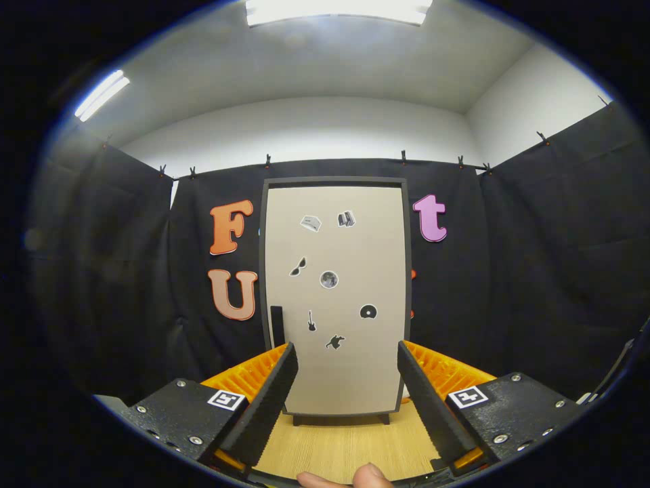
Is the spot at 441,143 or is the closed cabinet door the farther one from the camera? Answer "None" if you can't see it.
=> spot at 441,143
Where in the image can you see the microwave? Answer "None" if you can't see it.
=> None
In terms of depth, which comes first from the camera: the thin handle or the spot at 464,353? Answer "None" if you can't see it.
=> thin handle
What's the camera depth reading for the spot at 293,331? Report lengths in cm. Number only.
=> 48.7
